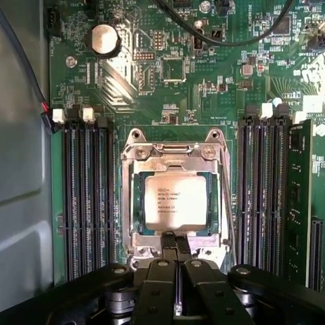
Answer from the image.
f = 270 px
Operator: Any idea how far the memory stick near 299,203 is from the cpu near 176,201?
A: 4.9 in
B: 3.1 in
Robot: B
Operator: How far away from the viewer does the cpu near 176,201 sit?
A: 3.0 in
B: 7.2 in
C: 4.7 in
Robot: B
Operator: Depth estimate for the memory stick near 299,203, please.
A: 18.7 in
B: 6.6 in
C: 31.6 in
D: 11.1 in
Robot: B
Operator: How far is the surface at 15,191 from where the picture was taken?
A: 3.9 in
B: 6.0 in
Robot: B
Operator: Let me know the depth of the surface at 205,294.
A: 3.3 in
B: 1.5 in
Robot: A
Operator: nearer the camera? the surface at 278,142 or the surface at 25,57
A: the surface at 278,142
B: the surface at 25,57
Robot: B
